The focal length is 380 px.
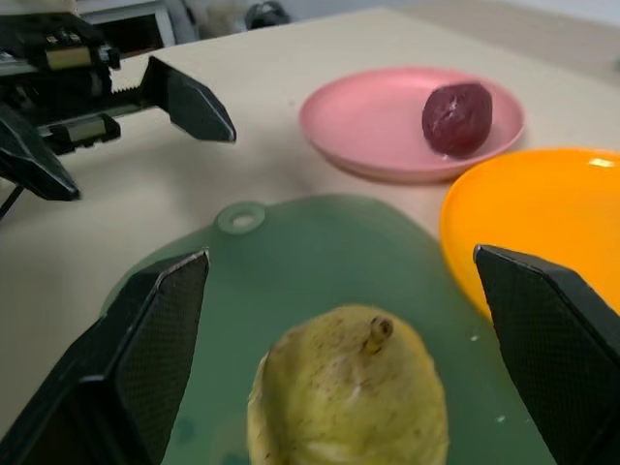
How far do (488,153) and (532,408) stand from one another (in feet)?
0.851

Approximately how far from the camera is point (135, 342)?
2.37 inches

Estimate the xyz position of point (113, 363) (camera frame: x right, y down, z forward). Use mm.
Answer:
(-28, 19, 56)

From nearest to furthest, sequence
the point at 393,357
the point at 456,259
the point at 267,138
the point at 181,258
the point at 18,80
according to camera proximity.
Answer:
the point at 181,258 < the point at 393,357 < the point at 18,80 < the point at 456,259 < the point at 267,138

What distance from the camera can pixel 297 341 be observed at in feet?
0.384

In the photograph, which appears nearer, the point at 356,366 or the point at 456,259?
the point at 356,366

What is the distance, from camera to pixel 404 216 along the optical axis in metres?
0.256

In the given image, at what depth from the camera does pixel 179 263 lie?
0.083 meters

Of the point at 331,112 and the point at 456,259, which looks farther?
the point at 331,112

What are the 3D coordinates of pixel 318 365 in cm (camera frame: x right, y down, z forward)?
(0.4, 3.8, 10.6)

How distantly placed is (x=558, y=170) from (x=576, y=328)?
0.250 metres

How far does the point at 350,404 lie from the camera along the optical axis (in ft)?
0.339

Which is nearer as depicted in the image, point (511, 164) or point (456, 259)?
point (456, 259)

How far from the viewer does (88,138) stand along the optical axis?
0.203 metres

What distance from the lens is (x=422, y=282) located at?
21.4 centimetres

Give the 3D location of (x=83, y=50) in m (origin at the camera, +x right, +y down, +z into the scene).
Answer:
(-0.105, -0.085, 0.178)

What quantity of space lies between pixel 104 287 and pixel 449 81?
0.359 metres

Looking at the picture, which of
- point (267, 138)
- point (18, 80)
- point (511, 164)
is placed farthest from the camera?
point (267, 138)

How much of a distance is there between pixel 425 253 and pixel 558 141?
17.2cm

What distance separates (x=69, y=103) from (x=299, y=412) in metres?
0.184

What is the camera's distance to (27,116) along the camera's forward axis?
178 millimetres

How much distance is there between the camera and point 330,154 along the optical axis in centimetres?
30.3

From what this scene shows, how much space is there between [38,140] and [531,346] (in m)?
0.167
